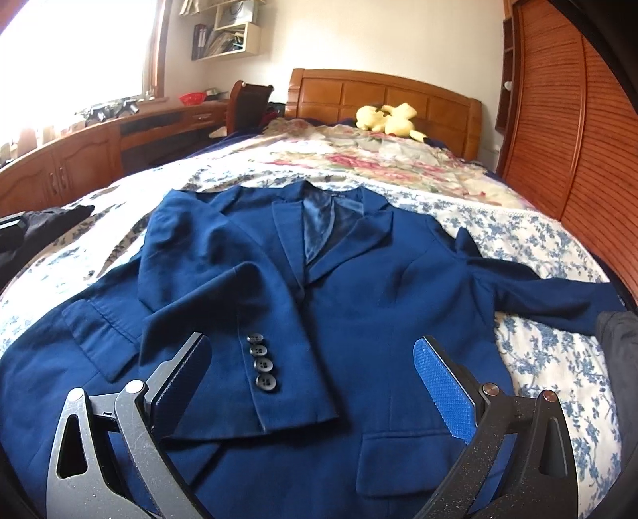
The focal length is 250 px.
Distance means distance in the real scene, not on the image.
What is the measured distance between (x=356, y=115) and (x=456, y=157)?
767 millimetres

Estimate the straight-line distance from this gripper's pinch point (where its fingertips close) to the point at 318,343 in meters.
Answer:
0.080

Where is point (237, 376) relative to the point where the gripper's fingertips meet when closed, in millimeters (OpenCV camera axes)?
(-57, 47, 35)

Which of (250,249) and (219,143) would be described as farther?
(219,143)

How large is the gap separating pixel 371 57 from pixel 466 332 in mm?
1973

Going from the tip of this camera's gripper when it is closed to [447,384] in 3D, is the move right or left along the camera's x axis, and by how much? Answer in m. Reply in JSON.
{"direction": "right", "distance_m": 0.050}

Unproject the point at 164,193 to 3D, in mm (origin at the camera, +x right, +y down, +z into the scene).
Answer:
(-356, -172, 495)

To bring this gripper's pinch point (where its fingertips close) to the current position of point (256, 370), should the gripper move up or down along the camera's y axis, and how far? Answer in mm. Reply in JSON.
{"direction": "down", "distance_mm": 41}

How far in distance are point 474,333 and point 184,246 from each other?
352mm

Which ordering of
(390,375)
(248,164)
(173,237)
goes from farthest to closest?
(248,164) → (173,237) → (390,375)

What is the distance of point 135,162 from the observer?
3.500 feet

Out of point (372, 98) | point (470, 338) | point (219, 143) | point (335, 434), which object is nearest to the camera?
point (335, 434)

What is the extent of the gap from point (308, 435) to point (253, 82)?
2.312 metres

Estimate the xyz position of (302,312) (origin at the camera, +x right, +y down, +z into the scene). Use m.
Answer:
(-0.009, 0.046, 0.234)

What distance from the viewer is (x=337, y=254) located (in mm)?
326

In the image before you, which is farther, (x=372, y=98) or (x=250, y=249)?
(x=372, y=98)

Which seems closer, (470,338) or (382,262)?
(470,338)

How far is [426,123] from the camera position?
1381 mm

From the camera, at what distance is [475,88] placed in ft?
3.830

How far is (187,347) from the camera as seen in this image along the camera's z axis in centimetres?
9.1

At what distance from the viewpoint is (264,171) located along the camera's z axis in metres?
0.632

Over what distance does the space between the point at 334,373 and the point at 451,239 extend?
308mm

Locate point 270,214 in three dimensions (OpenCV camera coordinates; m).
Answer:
(-0.074, -0.088, 0.421)

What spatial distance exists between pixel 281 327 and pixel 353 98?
179.8 centimetres

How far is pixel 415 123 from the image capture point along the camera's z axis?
4.607ft

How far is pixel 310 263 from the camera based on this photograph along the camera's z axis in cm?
30.7

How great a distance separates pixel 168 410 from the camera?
0.210 feet
